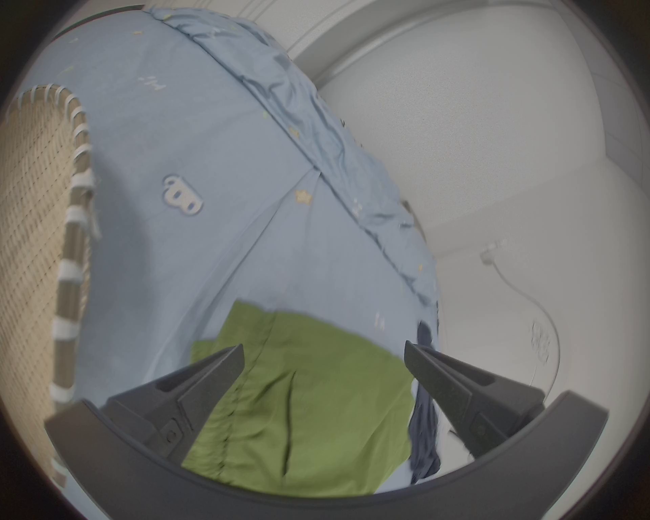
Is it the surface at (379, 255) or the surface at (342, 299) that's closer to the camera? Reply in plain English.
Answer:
It looks like the surface at (342, 299) is nearer.
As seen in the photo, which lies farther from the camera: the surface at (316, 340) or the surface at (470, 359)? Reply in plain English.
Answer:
The surface at (470, 359) is further.
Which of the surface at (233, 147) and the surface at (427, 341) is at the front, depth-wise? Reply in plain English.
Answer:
I'd say the surface at (233, 147).
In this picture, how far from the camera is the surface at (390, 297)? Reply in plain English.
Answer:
Looks like 17.7 inches.
